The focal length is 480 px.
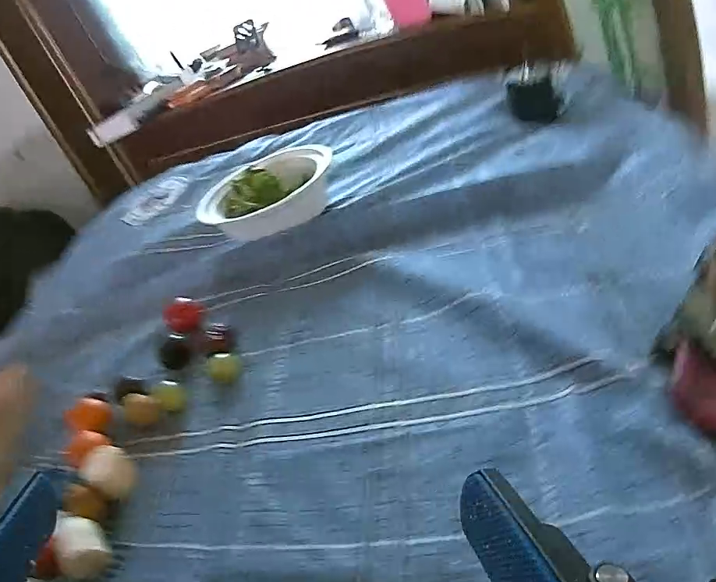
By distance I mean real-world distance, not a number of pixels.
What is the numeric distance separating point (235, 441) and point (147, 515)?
7.5 centimetres

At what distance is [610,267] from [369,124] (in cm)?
43.7

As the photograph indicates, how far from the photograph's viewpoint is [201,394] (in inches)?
13.17

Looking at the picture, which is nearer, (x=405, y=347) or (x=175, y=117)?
(x=405, y=347)

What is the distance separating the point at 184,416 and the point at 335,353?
11.9cm

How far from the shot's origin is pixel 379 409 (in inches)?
10.81

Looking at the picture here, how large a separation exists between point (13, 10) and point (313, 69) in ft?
3.482

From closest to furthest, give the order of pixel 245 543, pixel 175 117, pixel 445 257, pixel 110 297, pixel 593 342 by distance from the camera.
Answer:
pixel 245 543 → pixel 593 342 → pixel 445 257 → pixel 110 297 → pixel 175 117

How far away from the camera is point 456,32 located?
0.754m

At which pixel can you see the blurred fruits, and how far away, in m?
(138, 409), 0.318 m

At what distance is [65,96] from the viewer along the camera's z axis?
1.320 metres

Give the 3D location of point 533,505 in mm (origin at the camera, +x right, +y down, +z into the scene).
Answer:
(86, 95, 197)

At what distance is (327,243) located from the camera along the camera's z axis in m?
0.436

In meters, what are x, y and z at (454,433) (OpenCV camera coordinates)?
(0.053, 0.074, 0.245)

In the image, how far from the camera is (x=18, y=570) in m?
0.066

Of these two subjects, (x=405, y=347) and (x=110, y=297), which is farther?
(x=110, y=297)

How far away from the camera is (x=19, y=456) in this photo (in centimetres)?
33.8

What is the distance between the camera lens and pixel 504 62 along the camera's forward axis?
2.507 ft
